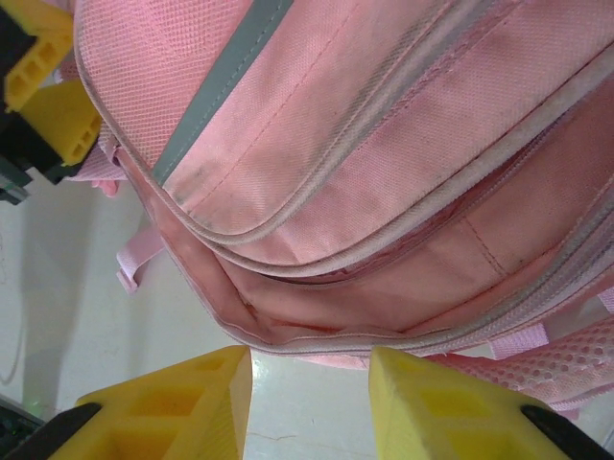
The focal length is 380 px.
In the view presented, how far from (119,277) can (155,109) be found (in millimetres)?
216

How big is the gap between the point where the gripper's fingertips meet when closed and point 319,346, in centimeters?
6.8

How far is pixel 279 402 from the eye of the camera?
254mm

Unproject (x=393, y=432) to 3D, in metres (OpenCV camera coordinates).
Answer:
(0.017, 0.039, 0.071)

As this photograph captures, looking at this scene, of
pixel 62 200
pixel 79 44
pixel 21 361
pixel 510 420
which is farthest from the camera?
pixel 21 361

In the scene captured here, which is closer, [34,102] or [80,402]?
[80,402]

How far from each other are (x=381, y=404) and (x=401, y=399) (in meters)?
0.017

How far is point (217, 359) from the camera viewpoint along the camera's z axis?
0.272 ft

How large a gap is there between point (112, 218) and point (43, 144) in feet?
0.326

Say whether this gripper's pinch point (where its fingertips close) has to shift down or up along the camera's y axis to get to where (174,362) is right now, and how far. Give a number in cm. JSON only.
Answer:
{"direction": "down", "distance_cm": 7.5}

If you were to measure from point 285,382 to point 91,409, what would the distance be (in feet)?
0.668

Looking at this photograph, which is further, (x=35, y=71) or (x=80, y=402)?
(x=35, y=71)

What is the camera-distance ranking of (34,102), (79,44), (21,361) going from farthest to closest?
(21,361)
(34,102)
(79,44)

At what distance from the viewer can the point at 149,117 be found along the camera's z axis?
0.550ft

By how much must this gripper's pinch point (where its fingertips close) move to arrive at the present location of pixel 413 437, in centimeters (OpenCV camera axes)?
(1.6, -0.1, -3.5)

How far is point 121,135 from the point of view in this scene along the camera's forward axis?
178 mm

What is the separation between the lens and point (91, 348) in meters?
0.360

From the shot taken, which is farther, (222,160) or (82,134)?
(82,134)

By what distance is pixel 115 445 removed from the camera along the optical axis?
60 mm

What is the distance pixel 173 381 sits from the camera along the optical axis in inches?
2.85

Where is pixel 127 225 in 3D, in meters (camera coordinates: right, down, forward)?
(-0.152, -0.002, 0.321)

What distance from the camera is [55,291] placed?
0.386 meters

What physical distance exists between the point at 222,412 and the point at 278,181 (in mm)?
85

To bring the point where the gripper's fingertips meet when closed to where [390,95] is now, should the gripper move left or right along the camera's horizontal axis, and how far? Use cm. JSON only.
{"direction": "right", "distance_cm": 2.4}

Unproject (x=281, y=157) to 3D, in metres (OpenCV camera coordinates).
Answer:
(-0.008, -0.025, 0.133)

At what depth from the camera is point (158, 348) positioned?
1.022 ft

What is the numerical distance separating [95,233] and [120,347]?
0.107 metres
